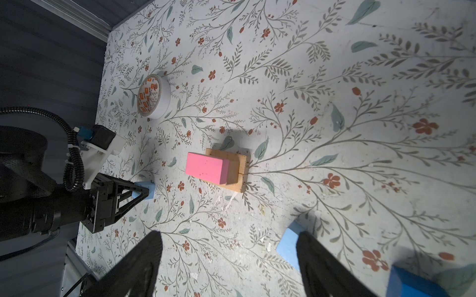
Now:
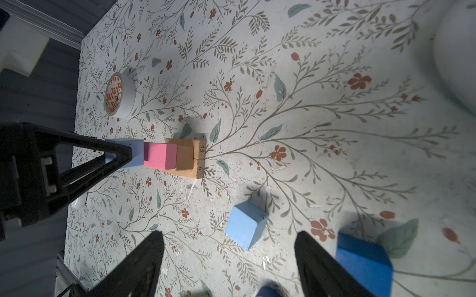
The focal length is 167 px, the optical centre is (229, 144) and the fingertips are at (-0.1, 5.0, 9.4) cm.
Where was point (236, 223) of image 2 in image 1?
[290, 244]
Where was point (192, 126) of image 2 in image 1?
[235, 139]
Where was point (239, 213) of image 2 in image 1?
[293, 236]
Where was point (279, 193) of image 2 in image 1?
[329, 219]
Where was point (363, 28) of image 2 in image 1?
[433, 76]
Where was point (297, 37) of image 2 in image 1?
[359, 73]
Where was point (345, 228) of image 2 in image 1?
[400, 262]
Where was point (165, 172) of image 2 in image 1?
[201, 180]
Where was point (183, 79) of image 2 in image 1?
[227, 92]
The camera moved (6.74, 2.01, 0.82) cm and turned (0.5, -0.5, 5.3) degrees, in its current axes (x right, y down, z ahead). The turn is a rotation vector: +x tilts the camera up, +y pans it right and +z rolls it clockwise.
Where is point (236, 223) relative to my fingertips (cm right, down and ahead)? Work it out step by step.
Same point in image 1: (290, 244)
Lens distortion: small
With the camera's turn undone = (290, 244) rotated by (-0.5, 0.5, -5.3) degrees = (301, 240)
Parallax in x = 301 − 236 = 65 px
Pixels from centre = 301 − 229 = 72 px
Depth = (focal length × move right − pixels from centre × move ahead) ÷ parallax = (167 × 6.74 − 72 × 0.82) ÷ 65 = (1125.58 − 59.04) ÷ 65 = 1066.54 ÷ 65 = 16.4 cm
Right of the camera ≈ 0.7 cm
Down from the camera ≈ 7.3 cm
From the fingertips = (right, down, depth) − fingertips = (0.7, 7.3, 16.4) − (-0.1, 5.0, 9.4) = (0.8, 2.3, 7.0) cm
Would the fingertips close on that exact spot? no
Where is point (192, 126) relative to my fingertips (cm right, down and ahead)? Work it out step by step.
Same point in image 1: (235, 139)
Lens distortion: small
With the camera's turn undone = (235, 139) rotated by (-0.5, 0.5, -5.3) degrees = (236, 140)
Parallax in x = 236 − 192 = 44 px
Pixels from centre = 236 − 229 = 7 px
Depth = (focal length × move right − pixels from centre × move ahead) ÷ parallax = (167 × 6.74 − 7 × 0.82) ÷ 44 = (1125.58 − 5.74) ÷ 44 = 1119.84 ÷ 44 = 25.5 cm
Right of the camera ≈ -5.7 cm
Down from the camera ≈ -2.6 cm
From the fingertips = (right, down, depth) − fingertips = (-5.7, -2.6, 25.5) − (-0.1, 5.0, 9.4) = (-5.6, -7.6, 16.1) cm
Would the fingertips close on that exact spot? no
